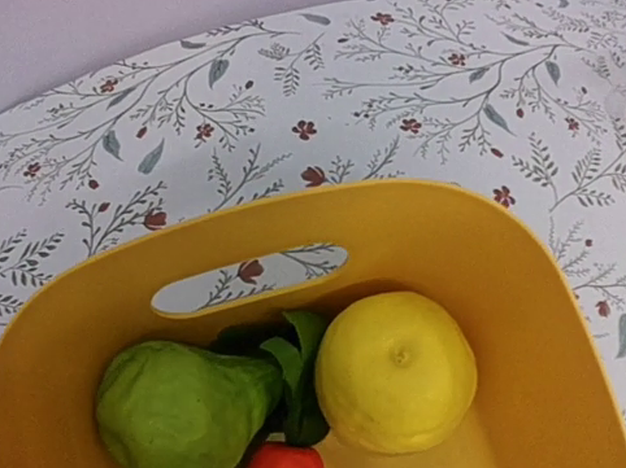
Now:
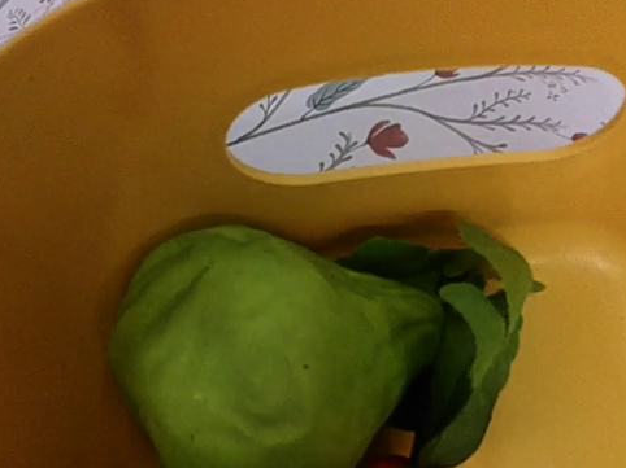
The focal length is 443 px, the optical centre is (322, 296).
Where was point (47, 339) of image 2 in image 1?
[66, 409]
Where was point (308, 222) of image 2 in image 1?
[196, 331]
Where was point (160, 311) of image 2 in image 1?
[126, 386]
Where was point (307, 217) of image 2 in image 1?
[194, 328]
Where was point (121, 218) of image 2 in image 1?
[99, 343]
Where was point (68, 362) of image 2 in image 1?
[77, 422]
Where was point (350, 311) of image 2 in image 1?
[217, 375]
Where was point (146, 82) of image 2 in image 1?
[108, 285]
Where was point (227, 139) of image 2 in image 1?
[146, 300]
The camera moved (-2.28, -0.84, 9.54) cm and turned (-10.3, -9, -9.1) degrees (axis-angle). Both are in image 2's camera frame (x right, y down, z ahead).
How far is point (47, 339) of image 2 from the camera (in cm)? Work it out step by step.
Same point in image 1: (66, 409)
Lens distortion: too large to triangulate
Estimated depth ~ 8.7 cm
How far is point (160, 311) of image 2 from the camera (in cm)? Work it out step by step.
Same point in image 1: (126, 386)
Lens distortion: too large to triangulate
Estimated depth ~ 8.2 cm
